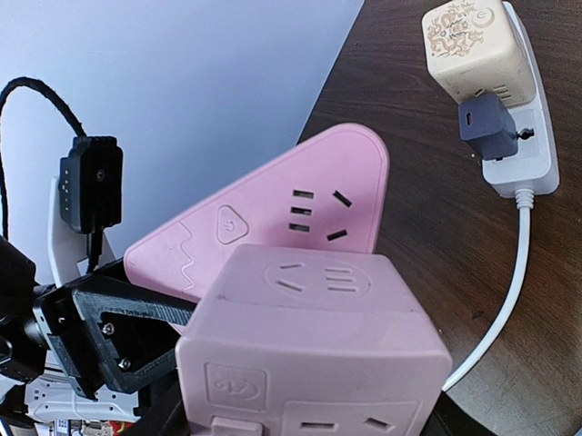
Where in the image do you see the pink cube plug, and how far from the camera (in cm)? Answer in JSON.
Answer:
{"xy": [309, 354], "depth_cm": 5.4}

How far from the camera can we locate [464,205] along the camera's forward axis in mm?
214

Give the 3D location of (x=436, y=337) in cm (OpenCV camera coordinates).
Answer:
(3.1, 2.7, 6.0)

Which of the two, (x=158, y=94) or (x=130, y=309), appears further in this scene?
(x=158, y=94)

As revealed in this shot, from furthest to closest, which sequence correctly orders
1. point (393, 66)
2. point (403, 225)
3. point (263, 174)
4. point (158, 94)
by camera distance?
point (158, 94) > point (393, 66) > point (403, 225) > point (263, 174)

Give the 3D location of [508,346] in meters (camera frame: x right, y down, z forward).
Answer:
(0.141, 0.086, 0.158)

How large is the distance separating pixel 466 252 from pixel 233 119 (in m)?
0.358

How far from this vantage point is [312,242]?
114 mm

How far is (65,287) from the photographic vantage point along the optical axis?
0.131 metres

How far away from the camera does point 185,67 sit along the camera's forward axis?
380 mm

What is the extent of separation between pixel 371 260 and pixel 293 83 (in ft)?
1.333

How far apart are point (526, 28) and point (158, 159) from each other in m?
0.469

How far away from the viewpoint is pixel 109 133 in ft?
1.221

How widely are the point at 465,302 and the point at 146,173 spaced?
426mm

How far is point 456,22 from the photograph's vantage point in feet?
0.460

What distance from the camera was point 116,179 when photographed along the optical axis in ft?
0.529

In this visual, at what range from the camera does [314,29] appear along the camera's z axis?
420mm

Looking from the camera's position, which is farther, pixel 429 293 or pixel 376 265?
pixel 429 293
